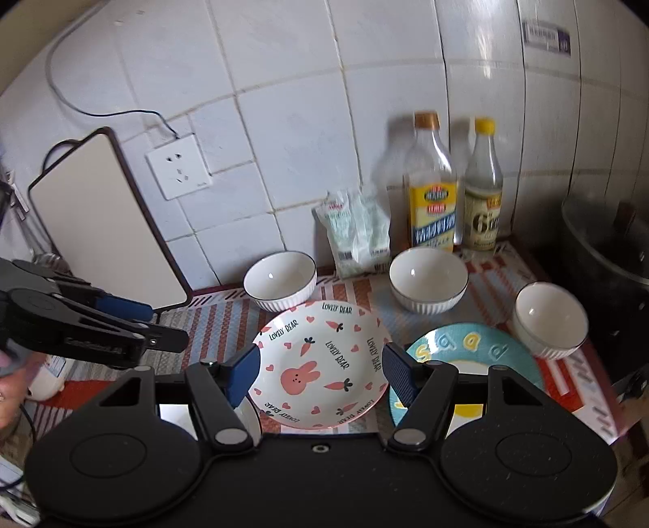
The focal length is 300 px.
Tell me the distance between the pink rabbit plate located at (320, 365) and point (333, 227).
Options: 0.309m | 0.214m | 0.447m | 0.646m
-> 0.214m
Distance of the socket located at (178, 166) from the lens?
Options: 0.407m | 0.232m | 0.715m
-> 0.407m
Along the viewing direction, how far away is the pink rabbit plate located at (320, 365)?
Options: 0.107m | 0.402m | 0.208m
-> 0.402m
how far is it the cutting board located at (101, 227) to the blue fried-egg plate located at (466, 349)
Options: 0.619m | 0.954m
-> 0.619m
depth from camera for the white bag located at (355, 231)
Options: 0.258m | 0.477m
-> 0.477m
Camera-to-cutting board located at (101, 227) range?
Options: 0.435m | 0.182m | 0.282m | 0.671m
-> 0.435m
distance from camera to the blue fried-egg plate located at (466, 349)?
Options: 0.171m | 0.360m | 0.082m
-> 0.360m
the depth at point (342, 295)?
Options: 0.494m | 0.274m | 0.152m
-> 0.494m
